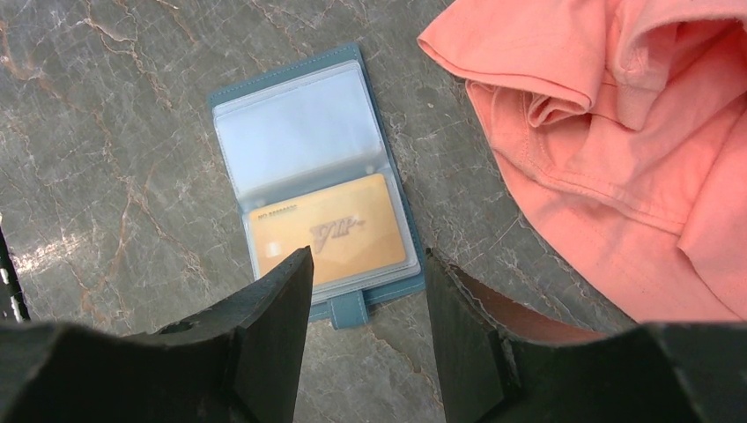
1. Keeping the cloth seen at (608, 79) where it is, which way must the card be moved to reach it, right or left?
right
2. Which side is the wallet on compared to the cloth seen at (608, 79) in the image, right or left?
left
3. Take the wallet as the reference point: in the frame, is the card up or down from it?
down
